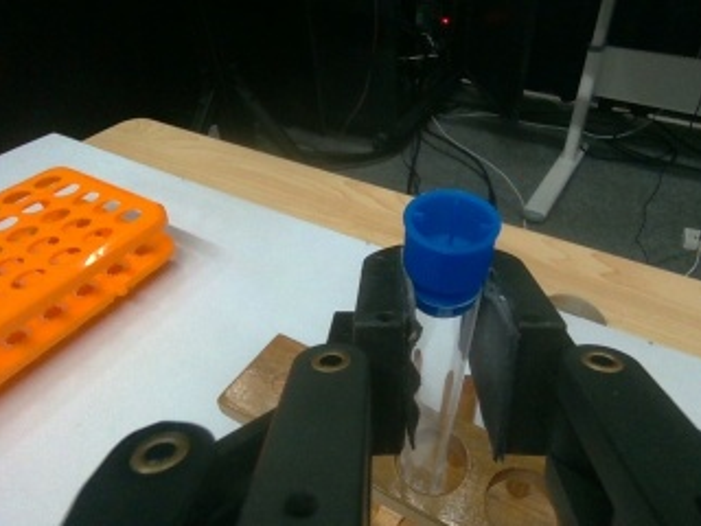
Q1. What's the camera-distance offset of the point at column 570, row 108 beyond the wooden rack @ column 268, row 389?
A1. The point at column 570, row 108 sits 173.5 cm further back.

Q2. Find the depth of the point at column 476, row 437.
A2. About 15.0 cm.

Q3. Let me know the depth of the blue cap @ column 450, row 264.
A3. Somewhere near 6.4 cm.

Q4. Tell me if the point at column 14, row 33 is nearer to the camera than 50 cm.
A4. No

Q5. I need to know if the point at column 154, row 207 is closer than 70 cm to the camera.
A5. Yes

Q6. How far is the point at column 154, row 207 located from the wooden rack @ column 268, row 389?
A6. ~20.6 cm

